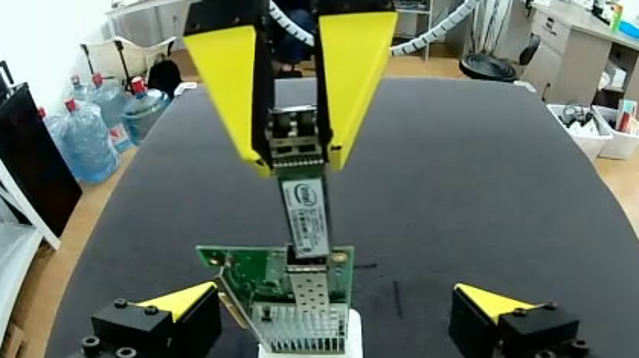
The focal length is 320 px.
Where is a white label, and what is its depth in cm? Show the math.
Position in the image: (304, 195)
Endpoints: (288, 220), (325, 215)
Span in the image = sqrt((325 - 288)**2 + (220 - 215)**2) = 37 px
Real span ~ 1.3 cm
Distance from the camera = focal length * real span / span in the image = 320 * 1.3 / 37 = 11.2 cm
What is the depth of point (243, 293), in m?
0.144
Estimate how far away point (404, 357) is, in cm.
21.7
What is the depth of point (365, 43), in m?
0.106
